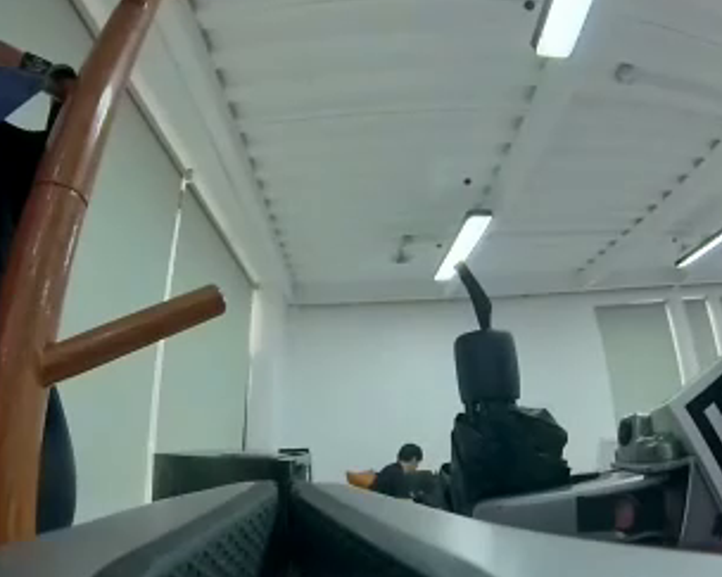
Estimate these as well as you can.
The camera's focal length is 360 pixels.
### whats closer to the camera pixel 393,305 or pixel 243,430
pixel 243,430

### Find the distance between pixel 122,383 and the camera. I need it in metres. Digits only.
1.26

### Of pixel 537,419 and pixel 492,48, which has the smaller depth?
pixel 537,419

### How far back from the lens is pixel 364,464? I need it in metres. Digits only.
3.97

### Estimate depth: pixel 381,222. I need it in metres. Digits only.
3.45

